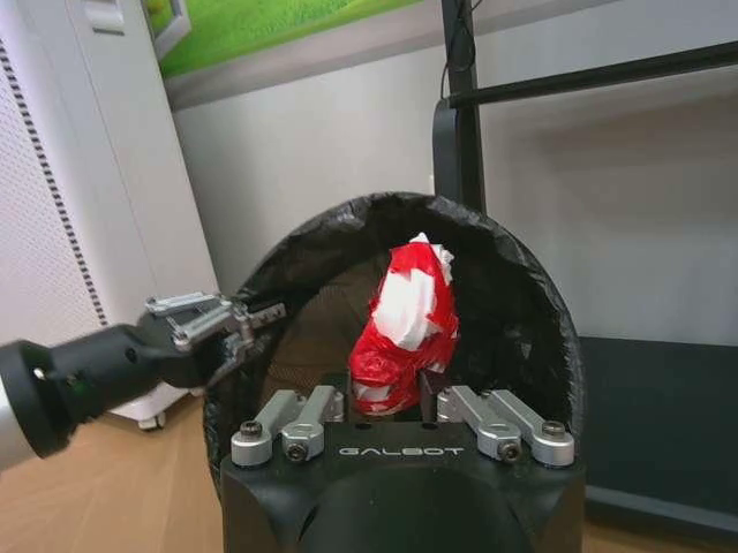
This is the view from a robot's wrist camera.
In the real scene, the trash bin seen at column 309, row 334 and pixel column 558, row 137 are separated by 0.72 m, point to point.
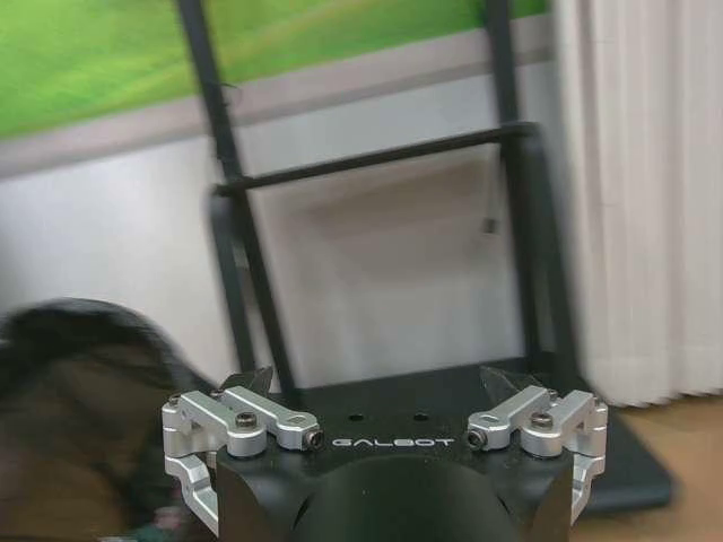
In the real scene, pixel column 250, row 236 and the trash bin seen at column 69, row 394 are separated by 0.53 m, point to point.
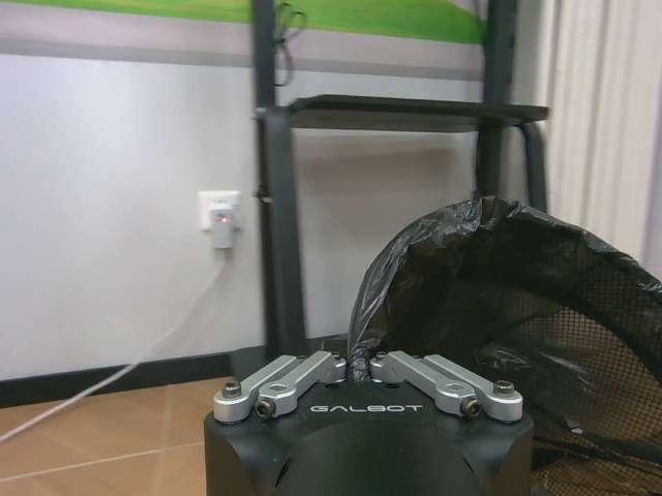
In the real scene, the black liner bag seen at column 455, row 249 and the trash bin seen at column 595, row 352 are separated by 0.11 m, point to point.
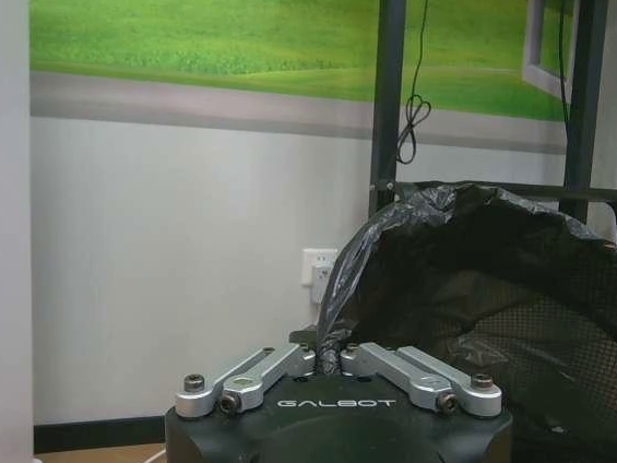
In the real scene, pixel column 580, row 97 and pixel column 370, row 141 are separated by 0.50 m, point to point.
